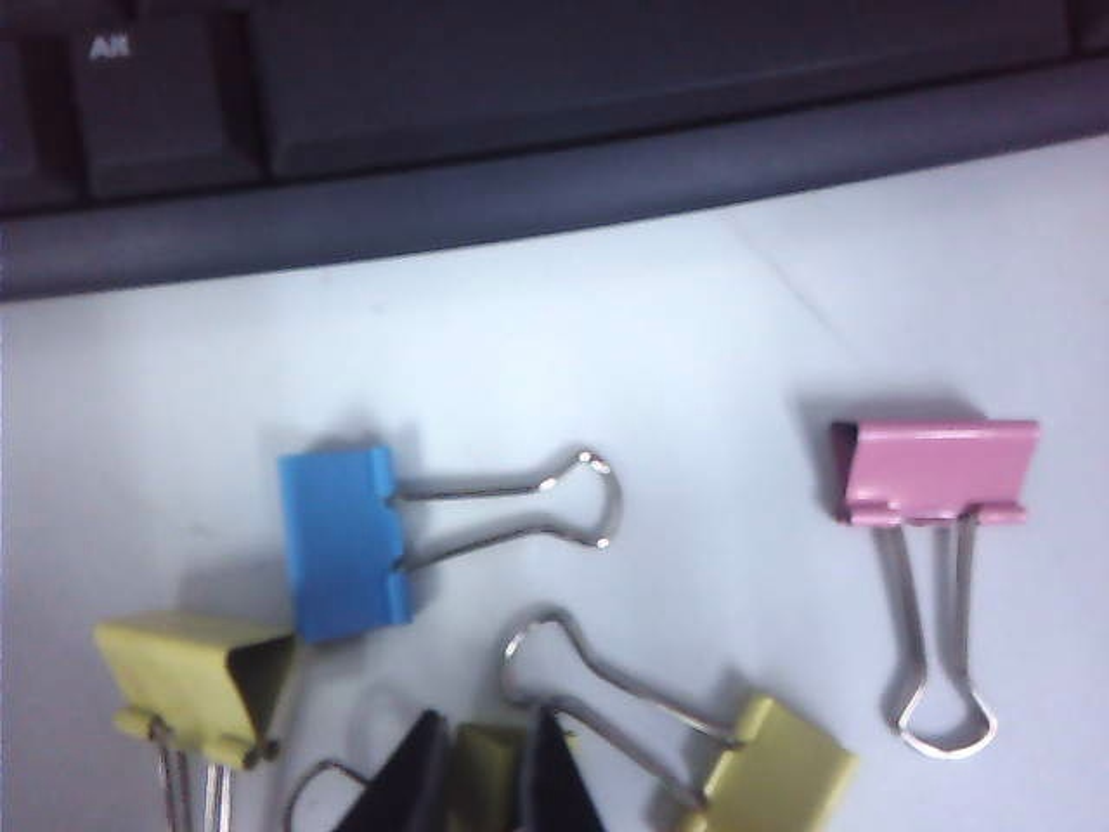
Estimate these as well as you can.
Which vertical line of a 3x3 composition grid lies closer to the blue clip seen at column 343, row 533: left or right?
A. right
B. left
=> B.
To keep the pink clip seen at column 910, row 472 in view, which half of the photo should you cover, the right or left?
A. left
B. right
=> A.
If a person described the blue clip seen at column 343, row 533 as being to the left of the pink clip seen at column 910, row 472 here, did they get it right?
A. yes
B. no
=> A.
